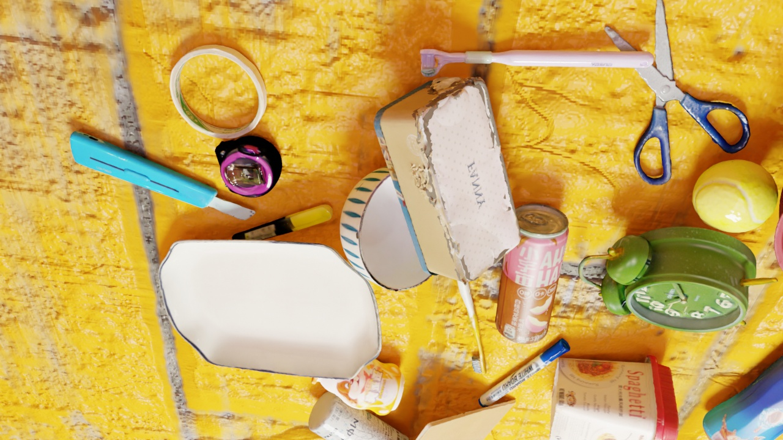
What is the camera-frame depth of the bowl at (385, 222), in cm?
53.4
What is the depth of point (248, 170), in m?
0.519
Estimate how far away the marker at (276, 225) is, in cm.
59.2
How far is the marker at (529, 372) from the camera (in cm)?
69.1
